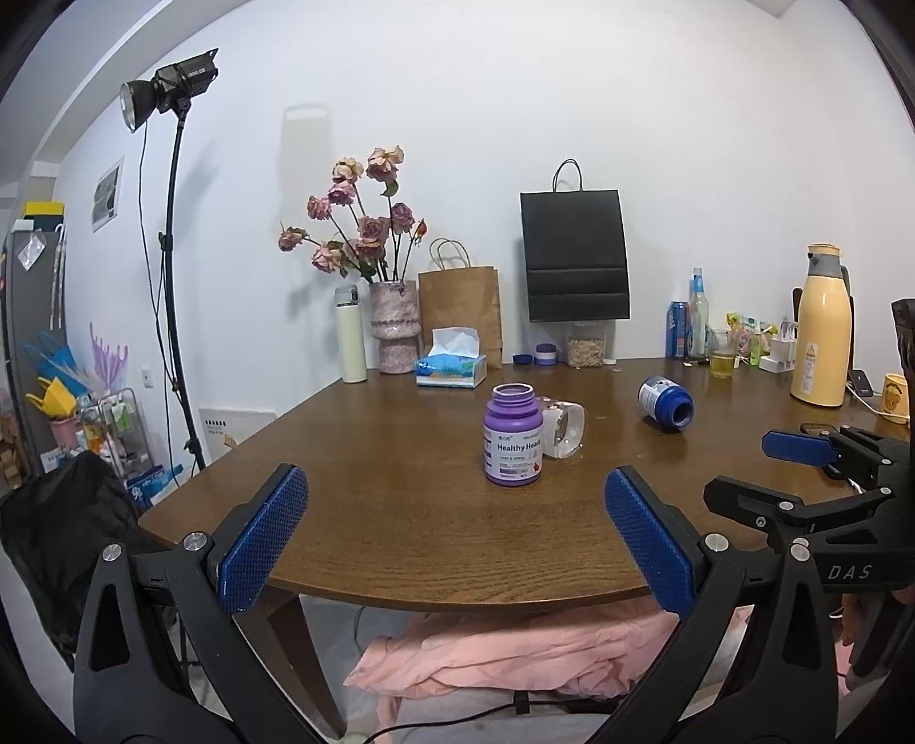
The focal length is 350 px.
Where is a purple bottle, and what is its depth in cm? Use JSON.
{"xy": [513, 422], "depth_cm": 34.1}
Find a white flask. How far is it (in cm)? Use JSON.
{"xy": [350, 339], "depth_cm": 82.2}
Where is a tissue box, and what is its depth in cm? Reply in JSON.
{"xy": [443, 370], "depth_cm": 74.0}
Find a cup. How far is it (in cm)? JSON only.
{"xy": [722, 344], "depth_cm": 68.8}
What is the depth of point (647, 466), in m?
0.35
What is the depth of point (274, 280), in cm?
100.4
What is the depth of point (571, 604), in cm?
19.7
